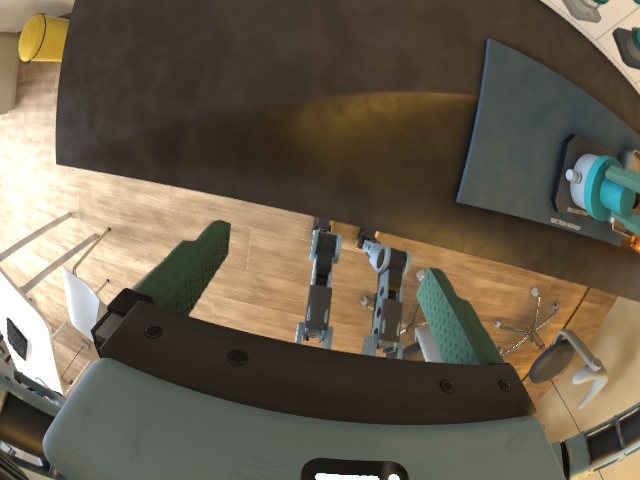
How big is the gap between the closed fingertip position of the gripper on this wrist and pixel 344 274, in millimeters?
1298

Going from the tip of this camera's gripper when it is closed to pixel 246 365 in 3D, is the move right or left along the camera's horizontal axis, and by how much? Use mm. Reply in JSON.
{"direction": "left", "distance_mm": 21}

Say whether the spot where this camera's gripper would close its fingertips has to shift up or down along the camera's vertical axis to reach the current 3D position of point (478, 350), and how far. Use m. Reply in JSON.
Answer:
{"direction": "down", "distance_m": 0.031}

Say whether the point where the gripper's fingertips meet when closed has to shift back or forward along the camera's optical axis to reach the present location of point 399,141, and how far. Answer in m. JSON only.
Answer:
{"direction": "forward", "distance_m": 0.156}

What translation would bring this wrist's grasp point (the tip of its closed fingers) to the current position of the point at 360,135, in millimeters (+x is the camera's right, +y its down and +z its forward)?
(42, -132, 156)

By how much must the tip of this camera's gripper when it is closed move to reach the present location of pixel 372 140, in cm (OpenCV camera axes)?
(5.6, -12.7, 15.7)

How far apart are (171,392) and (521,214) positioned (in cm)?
43.0

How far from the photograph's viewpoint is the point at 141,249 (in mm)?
1423

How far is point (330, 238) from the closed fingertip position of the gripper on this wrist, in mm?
693

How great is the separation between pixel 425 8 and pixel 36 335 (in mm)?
1820

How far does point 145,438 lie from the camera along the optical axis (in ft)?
0.105

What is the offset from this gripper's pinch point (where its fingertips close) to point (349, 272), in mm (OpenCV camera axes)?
(146, 154, 1276)

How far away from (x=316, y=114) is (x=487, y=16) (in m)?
0.262

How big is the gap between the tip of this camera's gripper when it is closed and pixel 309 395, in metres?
0.103

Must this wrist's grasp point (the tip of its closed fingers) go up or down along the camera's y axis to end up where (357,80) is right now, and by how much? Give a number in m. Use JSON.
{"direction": "up", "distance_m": 0.191}

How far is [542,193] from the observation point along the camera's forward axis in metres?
0.313

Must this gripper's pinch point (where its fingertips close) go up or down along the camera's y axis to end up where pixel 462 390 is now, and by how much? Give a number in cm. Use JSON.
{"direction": "down", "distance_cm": 2.6}

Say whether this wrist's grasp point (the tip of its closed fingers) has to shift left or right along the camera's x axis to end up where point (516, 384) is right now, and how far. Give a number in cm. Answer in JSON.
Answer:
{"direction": "right", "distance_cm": 5.2}

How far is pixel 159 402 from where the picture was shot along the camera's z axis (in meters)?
0.039

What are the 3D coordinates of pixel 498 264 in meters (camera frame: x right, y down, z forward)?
(1.018, 0.140, 1.383)
